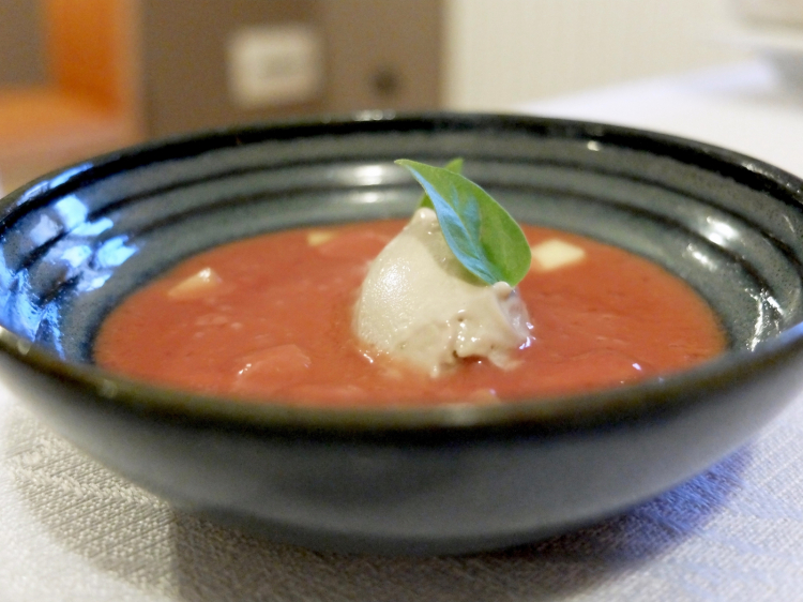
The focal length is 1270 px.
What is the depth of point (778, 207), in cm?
27.4
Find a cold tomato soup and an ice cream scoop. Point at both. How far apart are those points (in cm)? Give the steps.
Cold tomato soup: pixel (321, 358), depth: about 26.7 cm
Ice cream scoop: pixel (436, 304), depth: about 27.4 cm
Offset across the image: about 2.7 cm
Depth offset = 27.4 - 26.7 = 0.7 cm
Distance = sqrt(offset across the image^2 + depth offset^2) = sqrt(2.7^2 + 0.7^2) = 2.8 cm
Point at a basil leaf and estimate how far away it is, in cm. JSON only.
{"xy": [474, 225], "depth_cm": 27.1}
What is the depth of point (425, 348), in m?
0.27
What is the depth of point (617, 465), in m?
0.20
